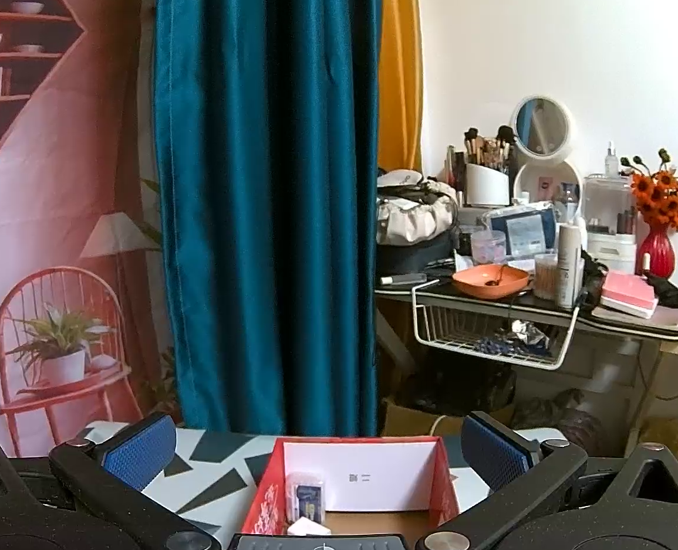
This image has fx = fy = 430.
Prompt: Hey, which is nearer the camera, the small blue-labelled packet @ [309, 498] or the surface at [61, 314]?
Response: The small blue-labelled packet @ [309, 498] is closest.

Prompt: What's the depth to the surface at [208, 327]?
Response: Depth: 797 millimeters.

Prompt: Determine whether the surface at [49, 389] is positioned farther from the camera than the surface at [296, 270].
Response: Yes.

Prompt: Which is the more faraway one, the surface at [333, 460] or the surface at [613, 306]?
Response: The surface at [613, 306] sits farther back.

